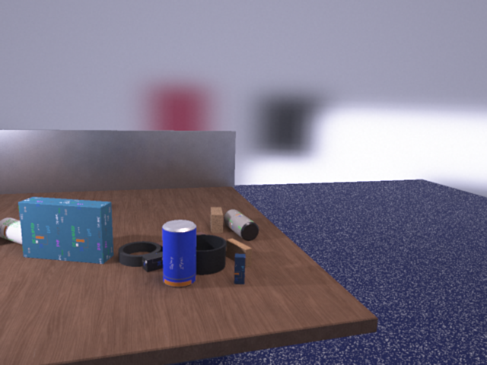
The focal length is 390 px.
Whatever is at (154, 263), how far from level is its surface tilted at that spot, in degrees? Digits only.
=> 90
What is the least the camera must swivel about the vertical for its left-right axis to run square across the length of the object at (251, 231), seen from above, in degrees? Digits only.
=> 24
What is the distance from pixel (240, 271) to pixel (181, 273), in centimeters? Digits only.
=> 12
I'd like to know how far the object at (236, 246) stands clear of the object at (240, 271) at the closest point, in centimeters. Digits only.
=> 6
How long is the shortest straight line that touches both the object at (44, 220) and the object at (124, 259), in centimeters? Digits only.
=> 2
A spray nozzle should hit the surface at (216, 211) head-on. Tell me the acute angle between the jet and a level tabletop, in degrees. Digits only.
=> 88
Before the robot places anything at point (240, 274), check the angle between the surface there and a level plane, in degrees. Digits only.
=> 90
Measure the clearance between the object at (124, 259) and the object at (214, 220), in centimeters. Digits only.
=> 19
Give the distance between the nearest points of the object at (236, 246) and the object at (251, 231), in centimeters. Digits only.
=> 9
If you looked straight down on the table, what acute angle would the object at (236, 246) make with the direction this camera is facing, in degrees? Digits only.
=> 38
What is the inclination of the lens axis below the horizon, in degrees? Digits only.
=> 12
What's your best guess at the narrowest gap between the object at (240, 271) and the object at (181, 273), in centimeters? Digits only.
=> 8
